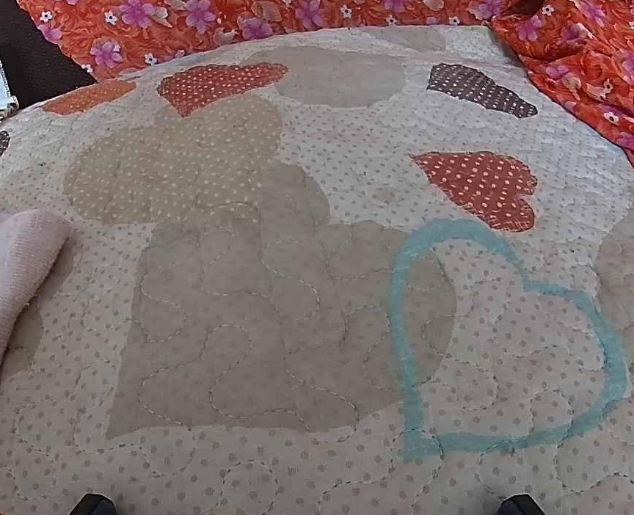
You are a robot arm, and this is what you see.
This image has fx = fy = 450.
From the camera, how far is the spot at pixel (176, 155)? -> 21.5 centimetres
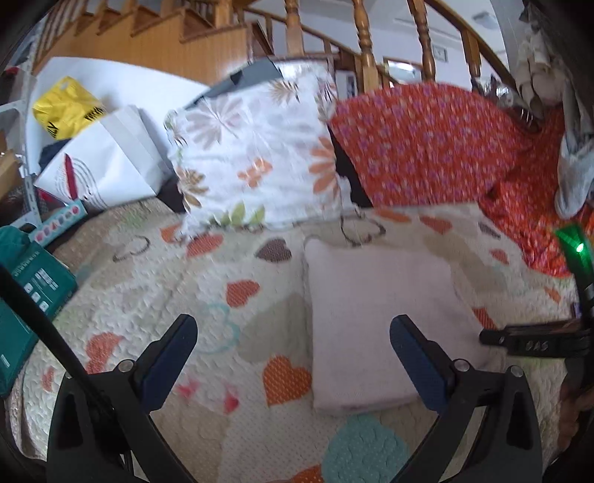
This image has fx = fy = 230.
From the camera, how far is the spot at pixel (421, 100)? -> 45.5 centimetres
